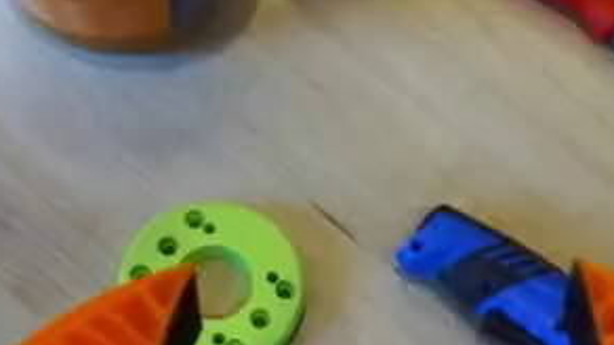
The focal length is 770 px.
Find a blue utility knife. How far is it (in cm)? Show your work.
Position in the image: (495, 287)
Edge pixels: (481, 330), (539, 255)
Span in pixels = sqrt((539 - 481)**2 + (330 - 255)**2) = 95 px
Physical span ~ 4.8 cm
Distance from the camera = focal length * physical span / span in pixels = 770 * 4.8 / 95 = 38.9 cm
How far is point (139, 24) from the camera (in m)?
0.395
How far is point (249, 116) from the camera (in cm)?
43.1
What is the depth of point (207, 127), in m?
0.423
